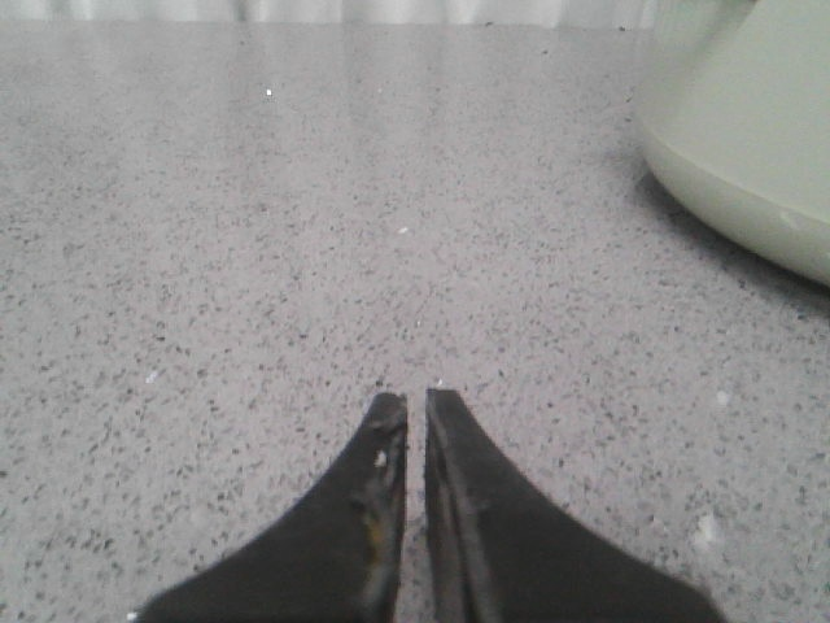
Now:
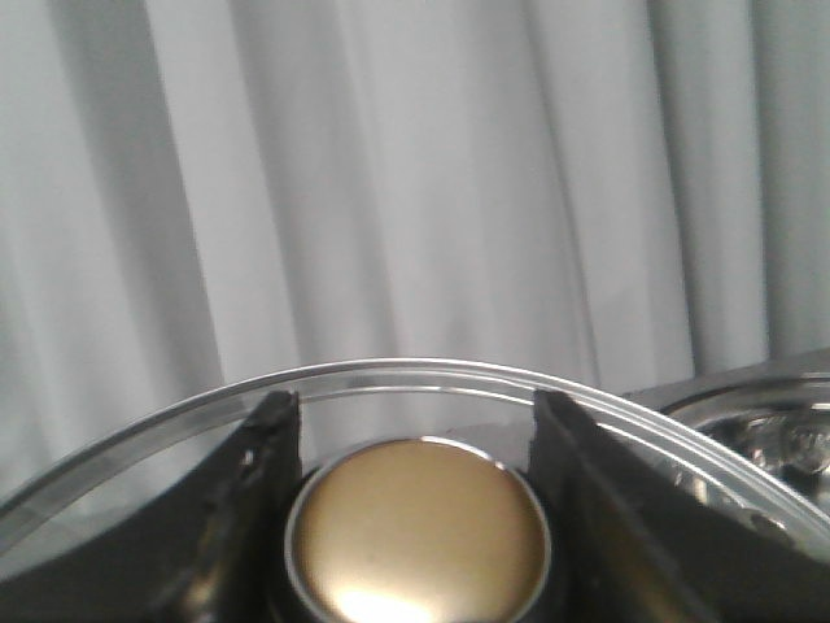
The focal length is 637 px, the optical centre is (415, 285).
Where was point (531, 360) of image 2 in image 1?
out of view
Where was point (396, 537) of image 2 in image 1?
moved
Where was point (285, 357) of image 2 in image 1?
out of view
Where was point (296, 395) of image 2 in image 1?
on the gripper
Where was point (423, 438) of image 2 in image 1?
moved
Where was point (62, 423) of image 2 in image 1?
out of view
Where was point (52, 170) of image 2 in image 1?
out of view
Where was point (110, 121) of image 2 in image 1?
out of view
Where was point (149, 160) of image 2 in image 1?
out of view
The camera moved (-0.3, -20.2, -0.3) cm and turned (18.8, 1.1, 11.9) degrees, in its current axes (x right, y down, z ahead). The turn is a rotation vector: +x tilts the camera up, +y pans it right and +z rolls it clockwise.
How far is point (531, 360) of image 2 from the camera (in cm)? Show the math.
Match in image 1: out of view, so can't triangulate
Depth ≈ 62.8 cm
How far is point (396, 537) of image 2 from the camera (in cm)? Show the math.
Match in image 1: it moved, so can't triangulate
Depth ≈ 7.0 cm
